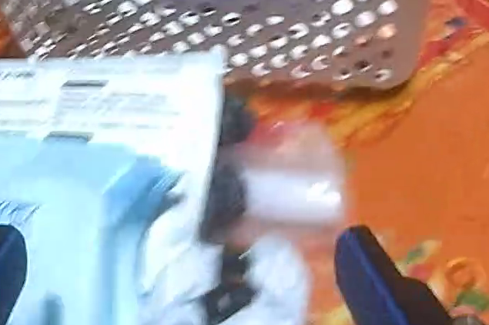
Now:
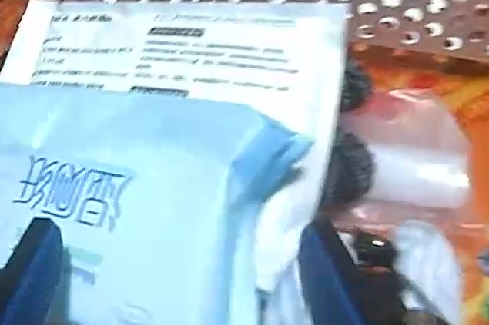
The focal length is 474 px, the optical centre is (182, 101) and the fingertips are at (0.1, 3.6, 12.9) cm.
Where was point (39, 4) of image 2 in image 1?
out of view
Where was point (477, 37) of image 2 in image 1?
[364, 66]
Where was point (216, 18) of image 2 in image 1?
[118, 70]
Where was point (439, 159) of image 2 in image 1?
[312, 181]
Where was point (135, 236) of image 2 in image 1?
[41, 252]
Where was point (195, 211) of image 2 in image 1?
[80, 232]
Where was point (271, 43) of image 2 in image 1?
[160, 90]
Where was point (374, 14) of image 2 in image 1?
[265, 54]
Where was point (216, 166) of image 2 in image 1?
[93, 196]
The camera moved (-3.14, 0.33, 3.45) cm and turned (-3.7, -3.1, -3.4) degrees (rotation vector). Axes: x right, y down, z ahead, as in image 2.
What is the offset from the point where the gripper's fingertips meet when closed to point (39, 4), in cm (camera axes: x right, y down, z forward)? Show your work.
Same point in image 1: out of view, so can't triangulate
Estimated depth ≈ 22.9 cm
Right of the camera ≈ -7.3 cm
Down from the camera ≈ -4.9 cm
From the fingertips = (right, down, depth) − fingertips = (-7.3, -4.9, 22.9) − (0.1, 3.6, 12.9) = (-7.4, -8.5, 10.0) cm
Is that point where the fingertips would close? no
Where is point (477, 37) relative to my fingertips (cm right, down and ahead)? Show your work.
Same point in image 1: (364, 66)
Lens distortion: too large to triangulate
Estimated depth ≈ 19.6 cm
Right of the camera ≈ 14.3 cm
Down from the camera ≈ -3.1 cm
From the fingertips = (right, down, depth) − fingertips = (14.3, -3.1, 19.6) − (0.1, 3.6, 12.9) = (14.2, -6.7, 6.7) cm
Is that point where the fingertips would close? no
